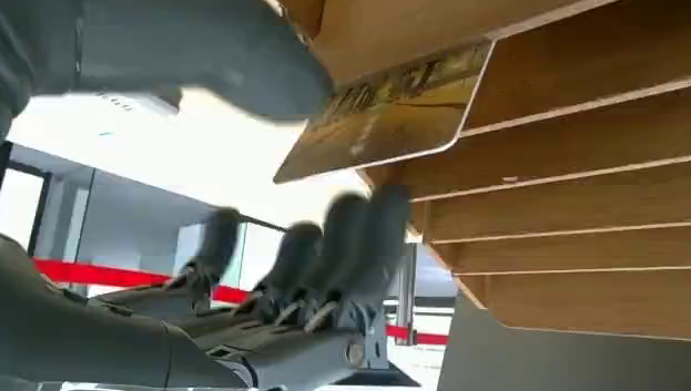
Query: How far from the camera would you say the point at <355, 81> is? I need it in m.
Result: From the lens, the point at <355, 81> is about 0.145 m away.
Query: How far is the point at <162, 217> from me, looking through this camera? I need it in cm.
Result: The range from the camera to the point at <162, 217> is 407.1 cm.
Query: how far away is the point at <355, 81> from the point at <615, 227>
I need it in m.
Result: From the point at <615, 227> to the point at <355, 81> it is 0.094 m.
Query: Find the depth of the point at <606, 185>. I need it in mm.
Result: The point at <606, 185> appears at a camera distance of 165 mm.
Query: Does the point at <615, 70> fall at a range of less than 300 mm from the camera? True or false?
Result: True
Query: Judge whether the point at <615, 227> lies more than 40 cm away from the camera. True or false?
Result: False
